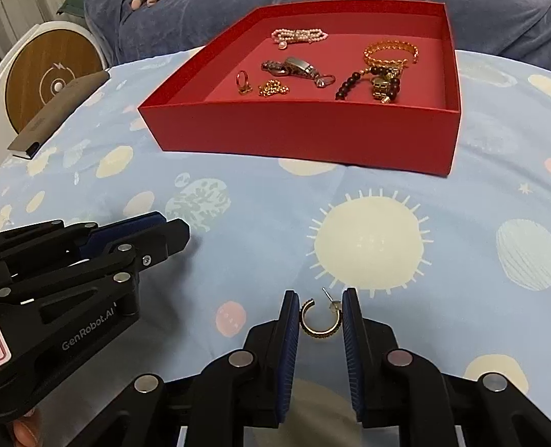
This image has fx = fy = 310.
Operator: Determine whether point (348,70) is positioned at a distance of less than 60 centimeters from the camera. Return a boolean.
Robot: true
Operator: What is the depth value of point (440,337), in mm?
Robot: The camera is 127 millimeters from point (440,337).
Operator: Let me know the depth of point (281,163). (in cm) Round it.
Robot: It's about 22 centimeters away.
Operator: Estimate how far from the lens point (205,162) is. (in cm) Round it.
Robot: Somewhere near 24 centimeters.
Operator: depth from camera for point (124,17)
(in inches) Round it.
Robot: Its depth is about 37 inches.
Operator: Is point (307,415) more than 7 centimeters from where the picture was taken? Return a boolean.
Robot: true
